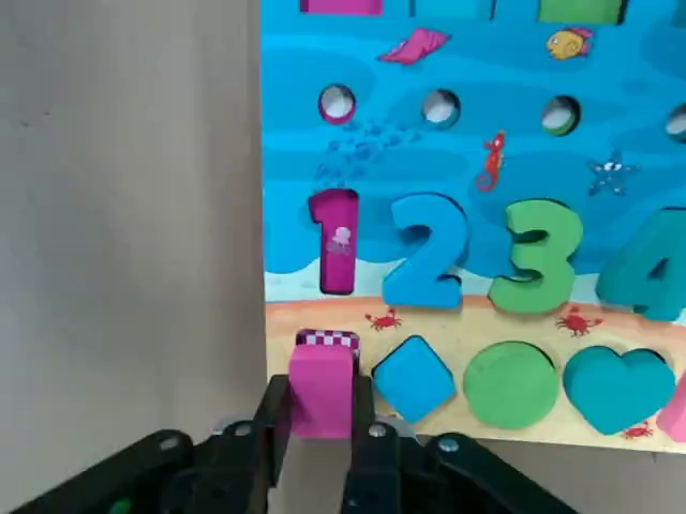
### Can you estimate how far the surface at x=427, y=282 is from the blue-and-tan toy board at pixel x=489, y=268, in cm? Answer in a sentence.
A string stretched from the blue-and-tan toy board at pixel x=489, y=268 to the surface at x=427, y=282 would measure 2 centimetres.

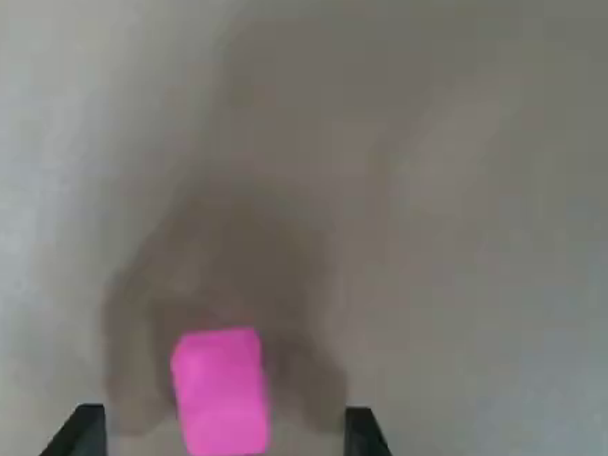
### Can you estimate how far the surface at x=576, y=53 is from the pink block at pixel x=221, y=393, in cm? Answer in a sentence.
A string stretched from the pink block at pixel x=221, y=393 to the surface at x=576, y=53 would measure 12 centimetres.

